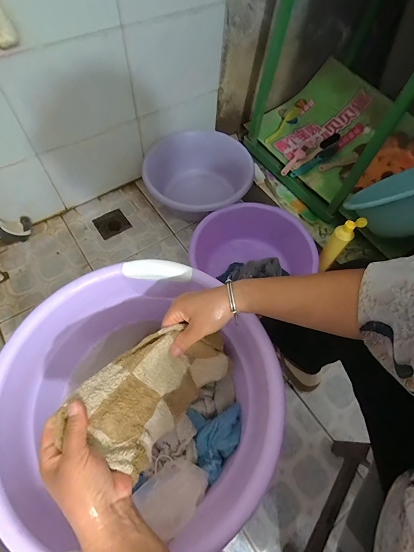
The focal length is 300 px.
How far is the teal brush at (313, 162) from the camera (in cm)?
115.3
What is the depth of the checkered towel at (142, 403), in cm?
39.1
